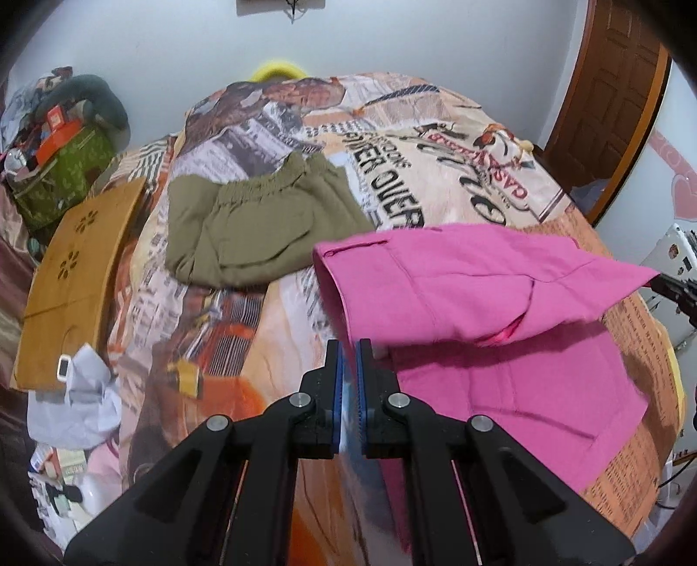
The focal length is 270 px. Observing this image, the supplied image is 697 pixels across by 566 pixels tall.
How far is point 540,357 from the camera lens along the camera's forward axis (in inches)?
6.25

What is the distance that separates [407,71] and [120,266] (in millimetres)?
1594

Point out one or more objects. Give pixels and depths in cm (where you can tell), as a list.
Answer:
- wooden board [73,278]
- printed bedspread [435,144]: 41.2 cm

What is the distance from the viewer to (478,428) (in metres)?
0.06

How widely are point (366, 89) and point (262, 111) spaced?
0.871ft

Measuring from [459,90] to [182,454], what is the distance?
193.1cm

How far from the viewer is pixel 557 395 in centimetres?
13.6

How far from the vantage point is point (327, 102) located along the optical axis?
0.53 meters

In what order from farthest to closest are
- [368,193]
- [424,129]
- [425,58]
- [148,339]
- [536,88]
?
[536,88] → [425,58] → [424,129] → [368,193] → [148,339]

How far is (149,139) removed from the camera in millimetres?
1025

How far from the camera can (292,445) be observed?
0.202 ft

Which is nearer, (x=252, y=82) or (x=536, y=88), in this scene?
(x=252, y=82)

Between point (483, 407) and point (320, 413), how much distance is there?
0.382ft

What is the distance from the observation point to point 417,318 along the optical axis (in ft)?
0.50

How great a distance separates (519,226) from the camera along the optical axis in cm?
35.0

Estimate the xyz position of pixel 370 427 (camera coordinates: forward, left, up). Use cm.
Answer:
(6.8, -0.6, -4.2)

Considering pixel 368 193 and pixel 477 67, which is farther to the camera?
pixel 477 67

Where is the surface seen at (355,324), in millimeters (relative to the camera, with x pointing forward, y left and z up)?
(149, -3, -24)
